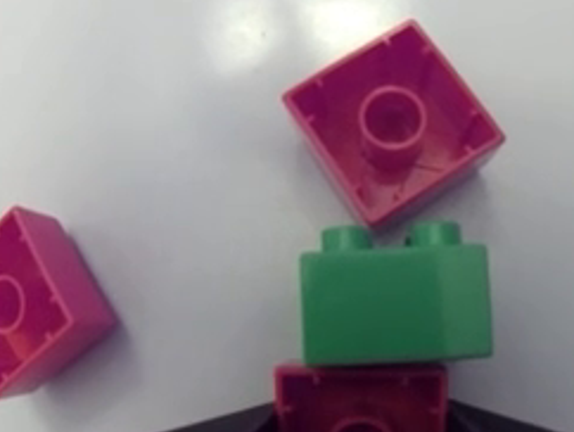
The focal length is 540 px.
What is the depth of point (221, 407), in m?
0.118
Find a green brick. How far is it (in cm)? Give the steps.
Location: (394, 300)
Edges: (303, 298), (488, 289)
Span in the image = √((488 - 303)² + (298 - 289)²) = 185 px
True span ≈ 3.1 cm
Distance = focal length × true span / span in the image = 540 × 3.1 / 185 = 9.0 cm
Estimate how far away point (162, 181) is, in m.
0.123
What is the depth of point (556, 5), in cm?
12.3
